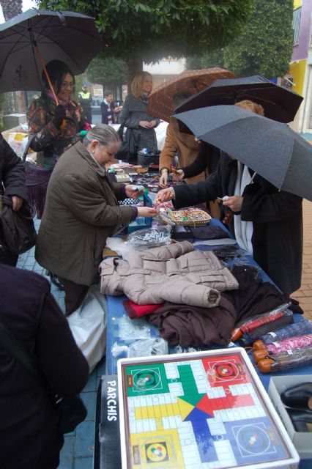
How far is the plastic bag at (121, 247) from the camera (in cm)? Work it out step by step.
Endpoints: (107, 238), (129, 253)
True span ≈ 19.4 cm
Apparent span = sqrt((129 - 107)^2 + (253 - 238)^2) = 27 px
Focal length ≈ 360 px
Depth = focal length * true span / apparent span = 360 * 19.4 / 27 = 258.7 cm
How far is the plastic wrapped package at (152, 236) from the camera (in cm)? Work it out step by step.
Endpoints: (127, 242), (171, 234)
True span ≈ 33.2 cm
Apparent span = sqrt((171 - 127)^2 + (242 - 234)^2) = 45 px
Depth = focal length * true span / apparent span = 360 * 33.2 / 45 = 265.6 cm
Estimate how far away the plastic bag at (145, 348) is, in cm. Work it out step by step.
Endpoints: (127, 352), (168, 347)
True span ≈ 19.1 cm
Apparent span = sqrt((168 - 127)^2 + (352 - 347)^2) = 41 px
Depth = focal length * true span / apparent span = 360 * 19.1 / 41 = 167.7 cm
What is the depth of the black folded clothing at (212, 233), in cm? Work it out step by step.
Endpoints: (192, 233), (225, 230)
True span ≈ 27.1 cm
Apparent span = sqrt((225 - 192)^2 + (233 - 230)^2) = 33 px
Depth = focal length * true span / apparent span = 360 * 27.1 / 33 = 295.6 cm
